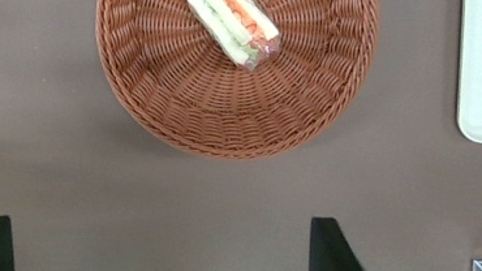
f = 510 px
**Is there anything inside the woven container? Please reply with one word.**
Yes

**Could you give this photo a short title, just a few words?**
Wrapped item in wicker basket

**left or right of the gripper, the round reddish-brown wicker basket at <134, 82>?**
Left

**Please say distance from gripper finger tip until the sandwich at <222, 4>. No need to be exact.**
13 inches

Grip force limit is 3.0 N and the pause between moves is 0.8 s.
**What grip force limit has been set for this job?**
The grip force limit is 3.0 N.

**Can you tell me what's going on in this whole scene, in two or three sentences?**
A round, reddish-brown wicker basket sits on a plain grey surface, holding what looks like a sandwich in clear wrap. Part of a pale, round-cornered object shows at the right edge. Dark gripper parts poke in from the bottom and lower left.

